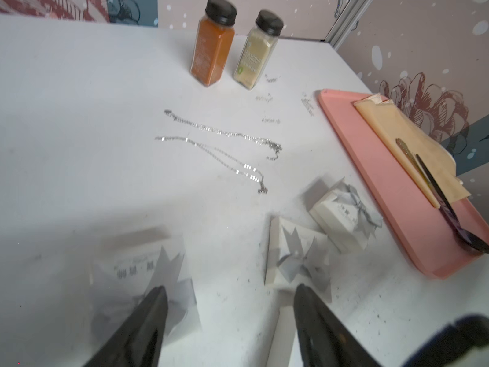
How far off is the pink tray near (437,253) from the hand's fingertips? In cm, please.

Approximately 43.5 cm

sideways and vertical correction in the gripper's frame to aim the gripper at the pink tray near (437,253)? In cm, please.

Right by 35.0 cm and down by 17.2 cm

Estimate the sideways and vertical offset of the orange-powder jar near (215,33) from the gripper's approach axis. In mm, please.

Left by 19 mm and up by 128 mm

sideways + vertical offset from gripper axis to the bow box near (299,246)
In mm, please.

Right by 81 mm and down by 86 mm

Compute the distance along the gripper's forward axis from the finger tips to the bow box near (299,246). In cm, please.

Approximately 11.9 cm

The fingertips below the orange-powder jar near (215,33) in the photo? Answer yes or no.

Yes

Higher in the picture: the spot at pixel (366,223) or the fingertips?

The spot at pixel (366,223)

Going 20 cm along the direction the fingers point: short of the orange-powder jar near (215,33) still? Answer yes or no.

Yes

